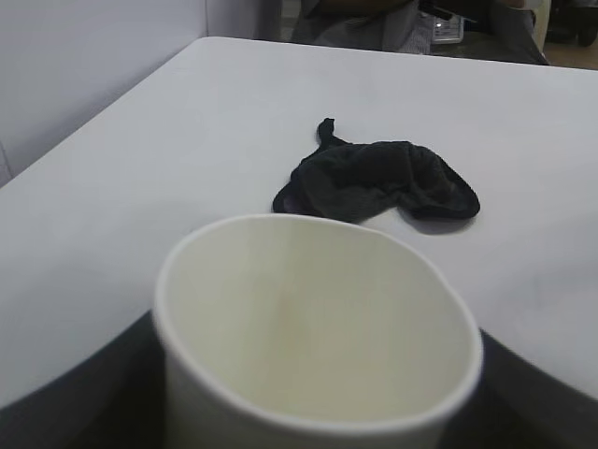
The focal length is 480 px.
Operator: i need the depth for the surface at (453, 233)
Round it. Reply in plain English.
Robot: In camera coordinates, the surface at (453, 233) has a depth of 33 cm.
Operator: Determine the distance from the surface at (458, 94) to the surface at (453, 233). Round it. Reply in plain English.
Robot: A string stretched from the surface at (458, 94) to the surface at (453, 233) would measure 25 cm.
Operator: i need the depth for the surface at (130, 424)
Round it. Reply in plain English.
Robot: The range from the camera to the surface at (130, 424) is 8 cm.
Operator: Nearer to camera: the surface at (458, 94), or the surface at (555, 311)? Reply in plain English.
Robot: Of the surface at (458, 94) and the surface at (555, 311), the shallower in depth is the surface at (555, 311).
Operator: the depth at the surface at (450, 200)? Round it. Reply in plain English.
Robot: The surface at (450, 200) has a depth from the camera of 33 cm.
